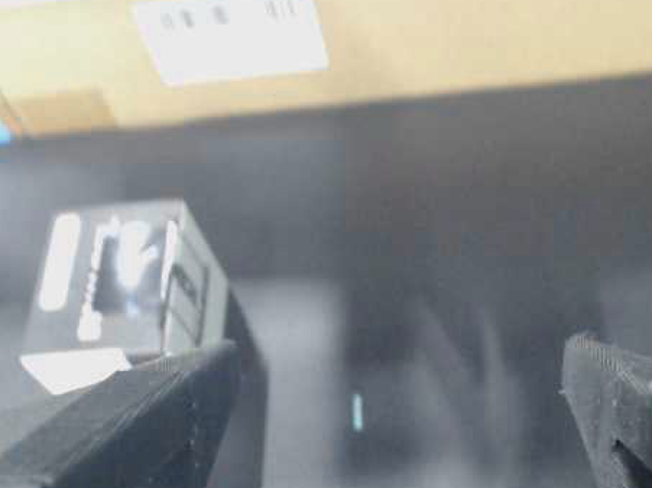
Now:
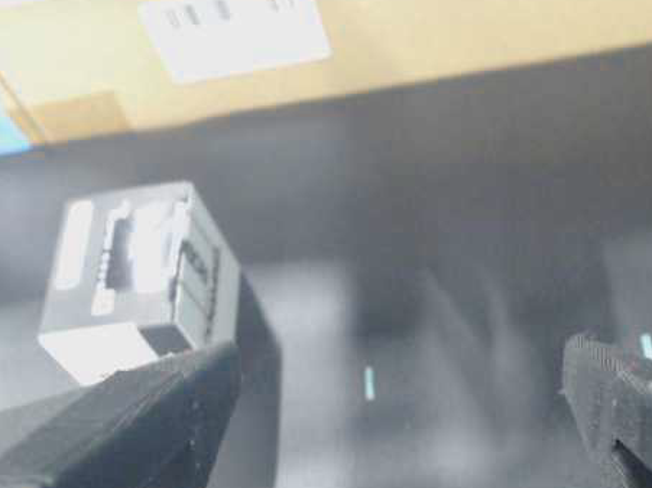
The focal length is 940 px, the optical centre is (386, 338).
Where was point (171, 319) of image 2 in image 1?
[160, 347]
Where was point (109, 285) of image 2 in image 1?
[96, 307]
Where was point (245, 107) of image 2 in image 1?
[236, 111]
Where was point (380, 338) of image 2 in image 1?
[371, 364]
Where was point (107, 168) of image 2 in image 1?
[92, 167]
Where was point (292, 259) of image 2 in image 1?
[282, 276]
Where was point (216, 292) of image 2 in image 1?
[204, 314]
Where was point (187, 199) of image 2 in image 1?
[179, 219]
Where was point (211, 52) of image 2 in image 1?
[205, 56]
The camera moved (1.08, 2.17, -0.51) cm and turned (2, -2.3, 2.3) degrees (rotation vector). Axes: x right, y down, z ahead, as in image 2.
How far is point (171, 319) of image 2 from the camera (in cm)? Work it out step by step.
Same point in image 1: (160, 347)
Lens distortion: small
Without the rotation = (160, 347) rotated by (-2, 2.3, -2.3) degrees = (201, 388)
Shift in y = 388 - 319 = 69 px
Pixels from centre = 388 - 338 = 50 px
Depth = (focal length · move down - pixels from centre · move ahead) / shift = (940 · 2.17 - 50 · (-0.51)) / 69 = (2039.8 - (-25.5)) / 69 = 2065.3 / 69 = 29.9 cm
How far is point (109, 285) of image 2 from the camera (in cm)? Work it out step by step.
Same point in image 1: (96, 307)
Lens distortion: small
Without the rotation = (96, 307) rotated by (-2, 2.3, -2.3) degrees = (137, 351)
Shift in y = 351 - 285 = 66 px
Pixels from centre = 351 - 338 = 13 px
Depth = (focal length · move down - pixels from centre · move ahead) / shift = (940 · 2.17 - 13 · (-0.51)) / 66 = (2039.8 - (-6.63)) / 66 = 2046.43 / 66 = 31.0 cm
